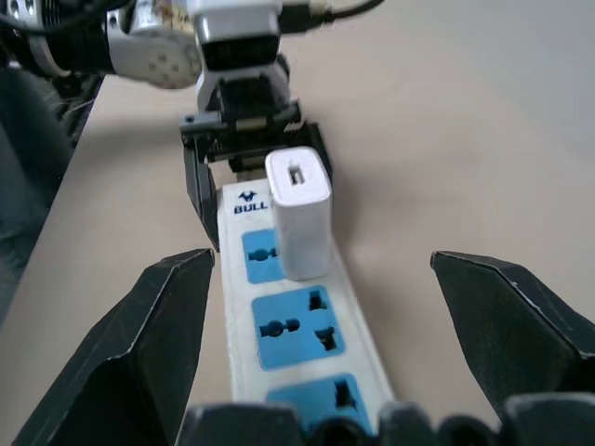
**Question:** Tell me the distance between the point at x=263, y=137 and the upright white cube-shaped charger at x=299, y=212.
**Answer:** 108 millimeters.

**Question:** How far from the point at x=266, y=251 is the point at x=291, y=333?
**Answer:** 48 millimeters.

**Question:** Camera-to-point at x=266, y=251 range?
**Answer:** 193 millimeters.

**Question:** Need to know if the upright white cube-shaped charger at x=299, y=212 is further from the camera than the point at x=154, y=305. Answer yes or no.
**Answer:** Yes.

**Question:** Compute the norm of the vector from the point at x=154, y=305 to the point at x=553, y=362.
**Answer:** 69 millimeters.

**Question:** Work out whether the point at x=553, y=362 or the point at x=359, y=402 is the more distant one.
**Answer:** The point at x=359, y=402.

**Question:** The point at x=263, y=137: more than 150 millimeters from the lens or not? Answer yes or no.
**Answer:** Yes.

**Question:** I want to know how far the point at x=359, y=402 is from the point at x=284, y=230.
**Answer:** 74 millimeters.

